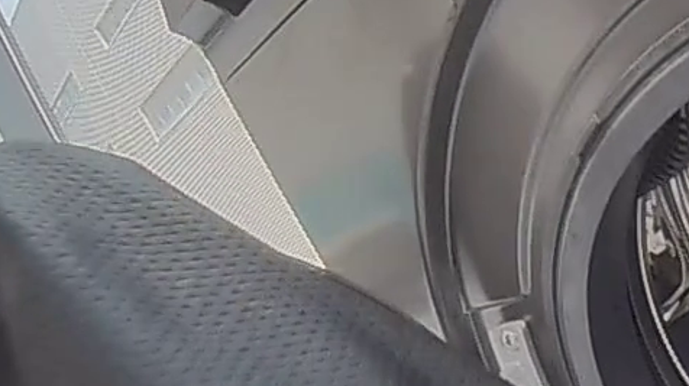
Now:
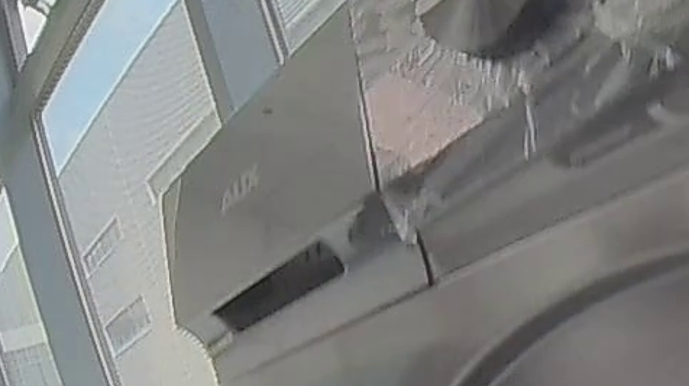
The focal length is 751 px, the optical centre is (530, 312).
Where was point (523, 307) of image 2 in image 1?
out of view
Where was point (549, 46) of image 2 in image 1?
out of view
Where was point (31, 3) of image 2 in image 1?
out of view
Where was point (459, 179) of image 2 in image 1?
out of view
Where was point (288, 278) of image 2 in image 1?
out of view
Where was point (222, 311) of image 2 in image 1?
out of view
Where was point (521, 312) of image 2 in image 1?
out of view
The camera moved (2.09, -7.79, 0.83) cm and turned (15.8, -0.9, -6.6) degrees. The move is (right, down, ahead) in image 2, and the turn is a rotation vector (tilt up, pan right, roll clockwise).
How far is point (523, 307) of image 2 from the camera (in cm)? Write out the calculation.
Match in image 1: out of view, so can't triangulate
Depth by eye ≈ 26.1 cm
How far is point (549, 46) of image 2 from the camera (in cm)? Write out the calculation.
Match in image 1: out of view, so can't triangulate
Depth by eye ≈ 21.7 cm
